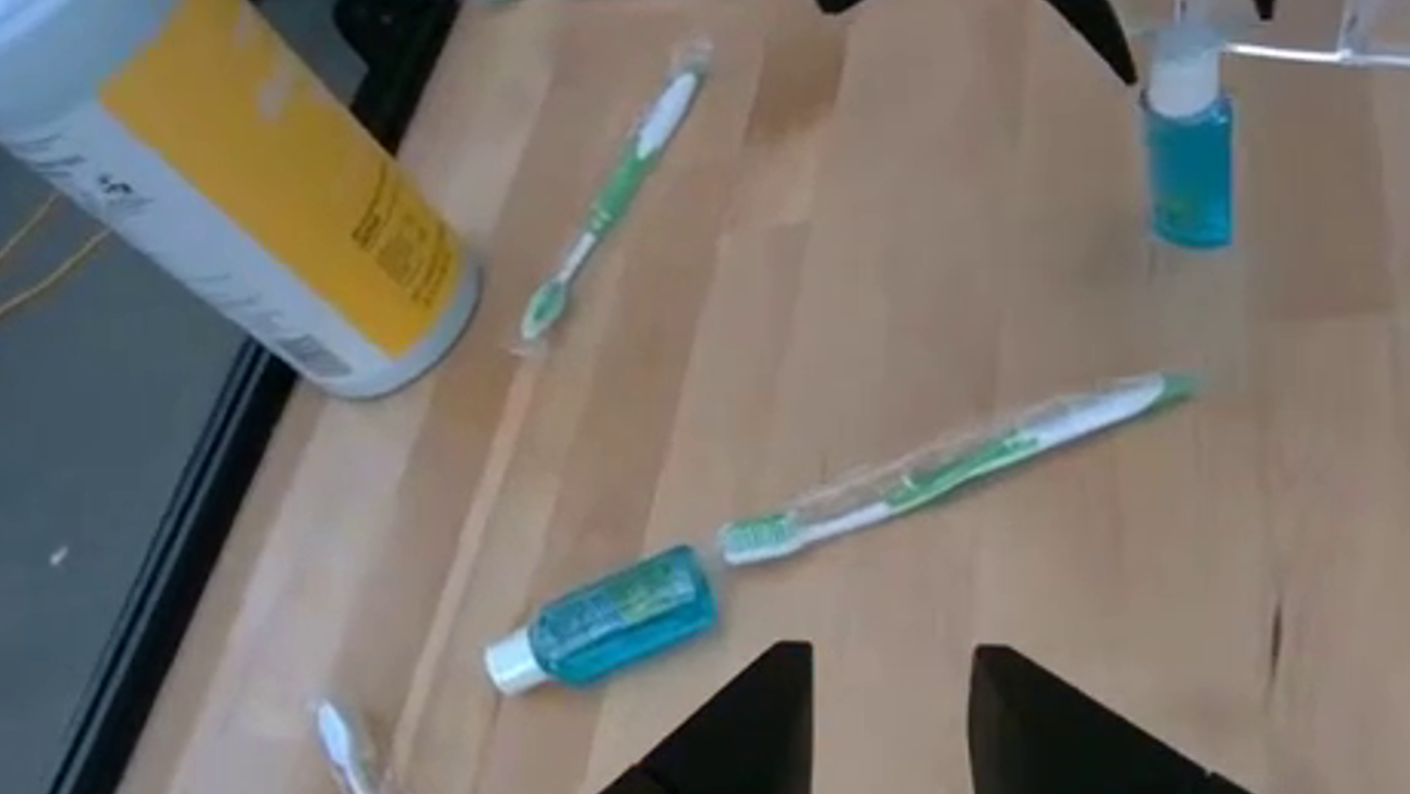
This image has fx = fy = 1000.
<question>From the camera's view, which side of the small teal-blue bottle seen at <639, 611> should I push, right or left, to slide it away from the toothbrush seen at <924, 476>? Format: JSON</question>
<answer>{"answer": "right"}</answer>
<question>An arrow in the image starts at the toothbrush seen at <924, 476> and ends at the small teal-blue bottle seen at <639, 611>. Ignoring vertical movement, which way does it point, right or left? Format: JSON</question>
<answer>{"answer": "left"}</answer>
